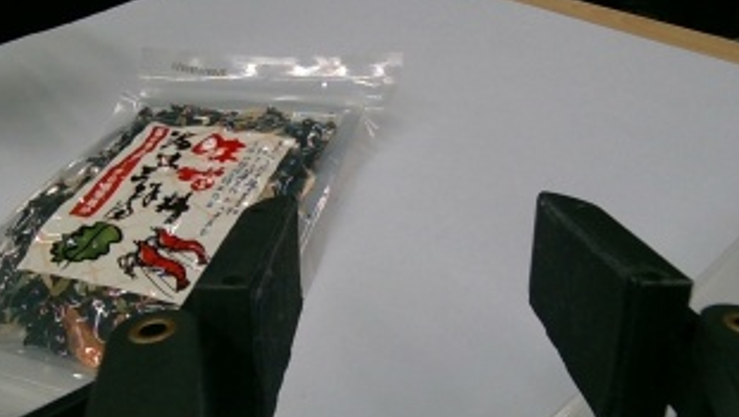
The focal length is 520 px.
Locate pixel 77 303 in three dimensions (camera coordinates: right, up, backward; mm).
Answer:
(-128, -42, -229)

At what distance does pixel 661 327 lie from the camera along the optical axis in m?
0.069

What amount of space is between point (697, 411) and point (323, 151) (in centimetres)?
25.1

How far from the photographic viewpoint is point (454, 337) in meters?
0.214

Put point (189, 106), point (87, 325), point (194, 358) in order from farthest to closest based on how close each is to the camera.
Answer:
point (189, 106) > point (87, 325) > point (194, 358)

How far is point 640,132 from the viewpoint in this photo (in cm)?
30.0

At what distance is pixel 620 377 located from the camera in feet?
0.237

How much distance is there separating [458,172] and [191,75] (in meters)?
0.233

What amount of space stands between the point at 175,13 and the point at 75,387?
0.390 metres

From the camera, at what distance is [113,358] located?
0.062 m

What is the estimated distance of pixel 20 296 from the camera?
0.788 ft

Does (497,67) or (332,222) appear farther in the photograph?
(497,67)

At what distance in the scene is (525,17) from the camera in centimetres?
42.1

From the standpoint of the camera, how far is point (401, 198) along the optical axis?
0.277 metres

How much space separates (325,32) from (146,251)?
0.264 metres

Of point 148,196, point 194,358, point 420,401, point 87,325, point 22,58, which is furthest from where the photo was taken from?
point 22,58

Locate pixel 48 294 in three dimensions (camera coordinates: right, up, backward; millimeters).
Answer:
(-145, -39, -236)

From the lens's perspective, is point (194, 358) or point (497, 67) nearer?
point (194, 358)

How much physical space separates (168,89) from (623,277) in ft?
1.245

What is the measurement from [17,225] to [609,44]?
0.399 metres

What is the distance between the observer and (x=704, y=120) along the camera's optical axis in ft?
0.992

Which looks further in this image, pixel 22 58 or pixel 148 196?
pixel 22 58

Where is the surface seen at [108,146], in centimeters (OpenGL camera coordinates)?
(-16.0, 3.8, -31.8)
